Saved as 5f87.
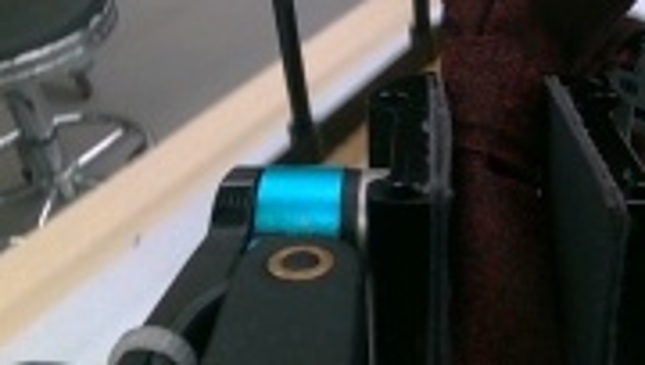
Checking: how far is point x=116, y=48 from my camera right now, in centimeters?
188.7 cm
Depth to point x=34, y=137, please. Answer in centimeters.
126.6 cm
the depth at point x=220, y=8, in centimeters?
198.8 cm
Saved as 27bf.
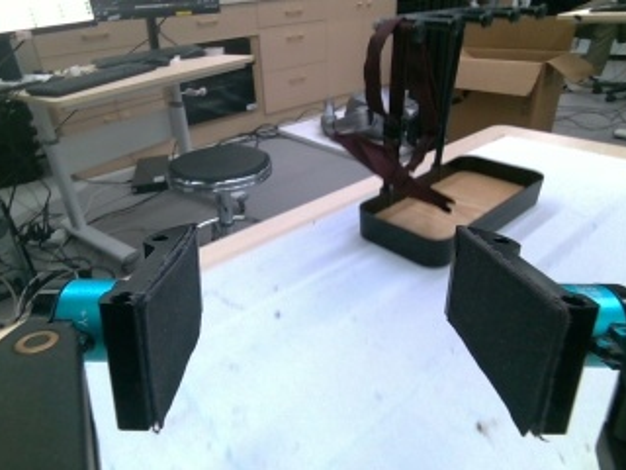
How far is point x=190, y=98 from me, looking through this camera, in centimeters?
257.0 cm
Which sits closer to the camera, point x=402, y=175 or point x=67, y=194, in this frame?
Point x=402, y=175
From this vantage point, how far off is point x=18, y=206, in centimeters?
206.7 cm
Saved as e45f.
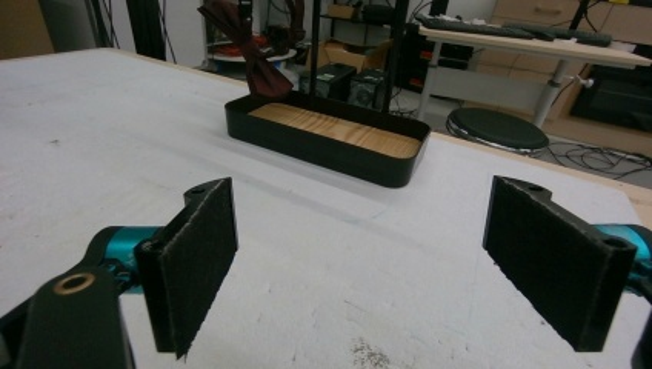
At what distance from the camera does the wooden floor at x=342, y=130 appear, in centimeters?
36.3 cm
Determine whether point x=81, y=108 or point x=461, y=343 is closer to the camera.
Point x=461, y=343
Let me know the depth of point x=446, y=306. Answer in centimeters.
18.9 cm
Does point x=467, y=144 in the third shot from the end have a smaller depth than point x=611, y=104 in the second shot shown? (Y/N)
Y
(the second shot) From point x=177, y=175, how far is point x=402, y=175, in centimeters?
93.9 cm
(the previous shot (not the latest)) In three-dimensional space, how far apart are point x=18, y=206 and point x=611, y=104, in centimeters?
379.8 cm
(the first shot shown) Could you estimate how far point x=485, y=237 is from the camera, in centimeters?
9.3 cm
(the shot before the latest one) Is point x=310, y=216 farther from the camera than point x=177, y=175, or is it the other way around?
Point x=177, y=175
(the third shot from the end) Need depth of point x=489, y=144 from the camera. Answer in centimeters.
9.7 cm
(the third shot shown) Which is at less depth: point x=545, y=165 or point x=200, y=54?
Point x=545, y=165
